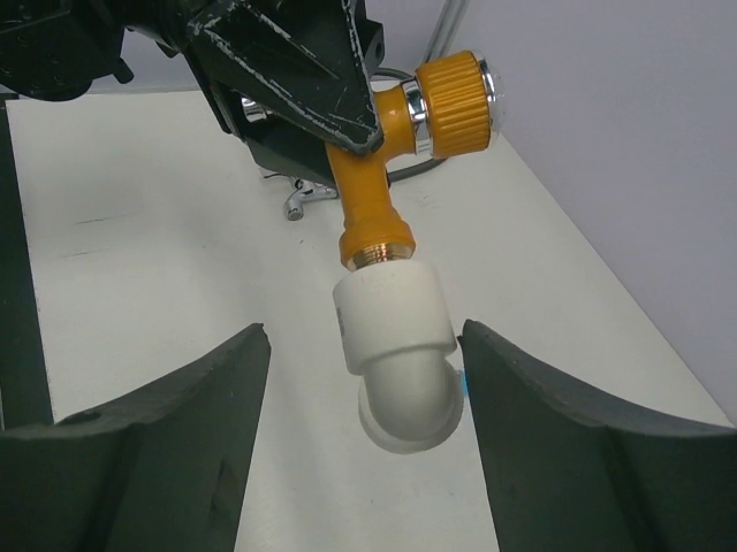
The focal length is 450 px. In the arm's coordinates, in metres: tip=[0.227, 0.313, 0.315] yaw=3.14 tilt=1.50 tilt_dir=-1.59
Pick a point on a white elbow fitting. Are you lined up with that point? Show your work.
White elbow fitting: pixel (397, 345)
Where the gripper would land if lowered vertically: (365, 334)
Gap right in the image ≈ 0.005 m
Gap up in the image ≈ -0.013 m
Image right, in the arm's axes = (cos(yaw), sin(yaw)) = (cos(3.14), sin(3.14)) = (-1.000, 0.002)
Image up, in the arm's axes = (-sin(yaw), cos(yaw)) = (-0.002, -1.000)
Move = gap right × image right + gap up × image up = 0.005 × (-1.000, 0.002) + (-0.013) × (-0.002, -1.000) = (-0.005, 0.013) m
Target = tip + move = (0.227, 0.313) + (-0.005, 0.013) = (0.222, 0.326) m
Length of the move = √((-0.005)² + 0.013²) = 0.014 m
Lined up (within 0.02 m)? 0.014 < 0.02, so yes
